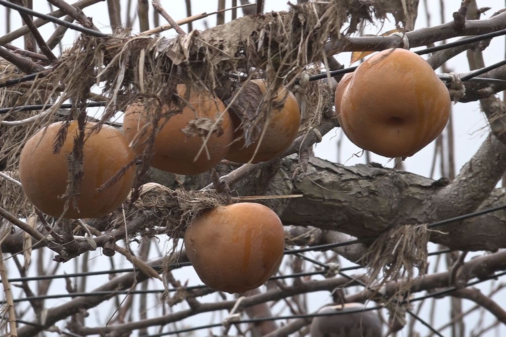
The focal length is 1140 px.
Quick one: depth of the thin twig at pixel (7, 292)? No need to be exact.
The depth of the thin twig at pixel (7, 292) is 100cm.

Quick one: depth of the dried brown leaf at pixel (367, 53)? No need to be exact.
The depth of the dried brown leaf at pixel (367, 53) is 90cm.

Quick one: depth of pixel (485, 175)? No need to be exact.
The depth of pixel (485, 175) is 120cm.

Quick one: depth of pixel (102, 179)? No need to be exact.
The depth of pixel (102, 179) is 73cm.

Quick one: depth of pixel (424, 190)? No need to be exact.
The depth of pixel (424, 190) is 124cm.

